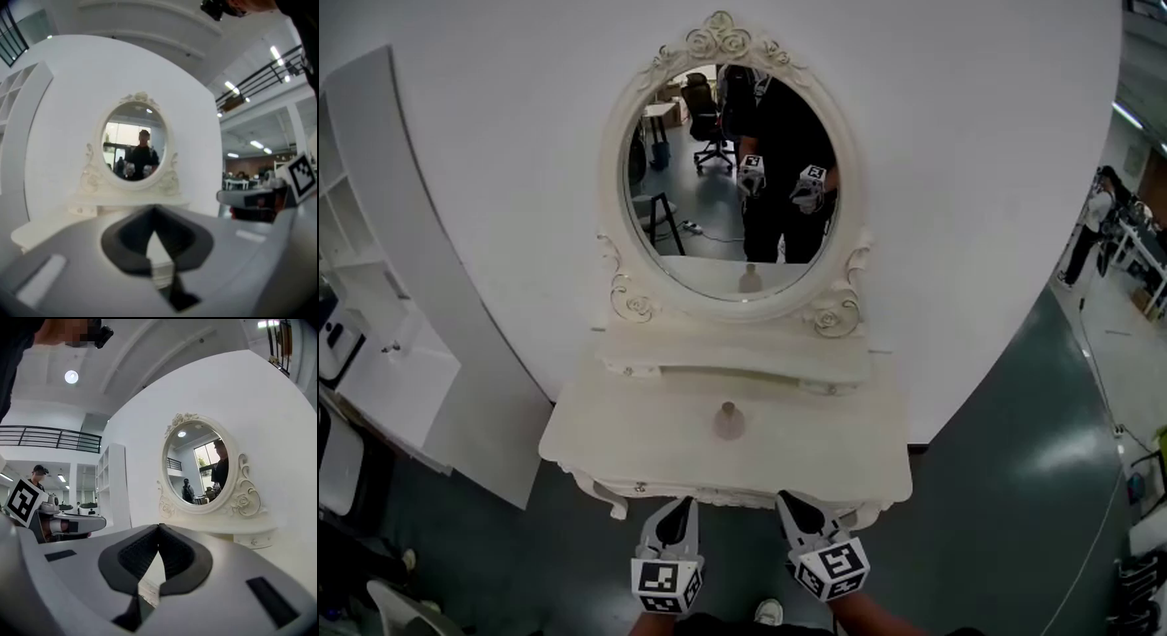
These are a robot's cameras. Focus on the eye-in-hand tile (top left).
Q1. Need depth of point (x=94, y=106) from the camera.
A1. 52.1 centimeters.

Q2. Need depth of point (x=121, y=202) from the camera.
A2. 44.9 centimeters.

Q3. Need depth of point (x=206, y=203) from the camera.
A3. 76.7 centimeters.

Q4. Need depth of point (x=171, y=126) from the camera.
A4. 67.2 centimeters.

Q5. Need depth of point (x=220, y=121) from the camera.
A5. 285.0 centimeters.

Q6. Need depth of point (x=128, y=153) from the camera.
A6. 60.3 centimeters.

